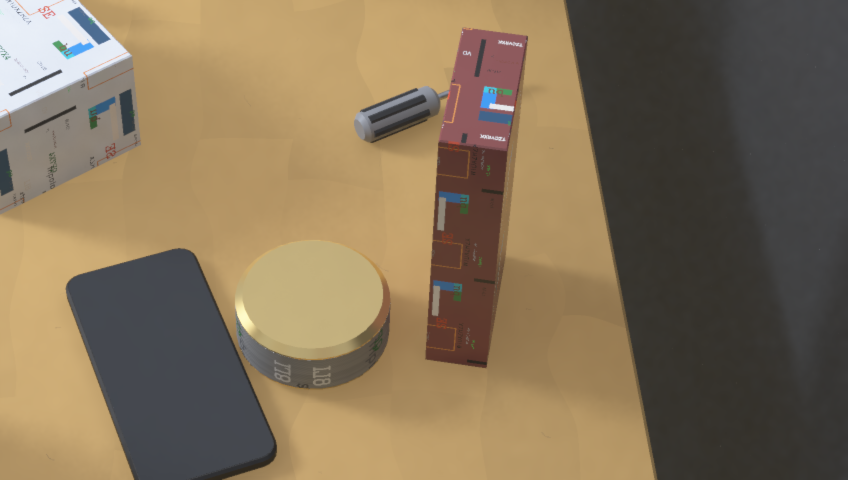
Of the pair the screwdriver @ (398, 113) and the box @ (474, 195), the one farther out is the screwdriver.
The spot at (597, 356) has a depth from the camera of one hundred eleven centimetres.
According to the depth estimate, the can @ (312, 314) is one hundred eight centimetres from the camera.
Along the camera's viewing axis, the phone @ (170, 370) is one hundred nine centimetres out.
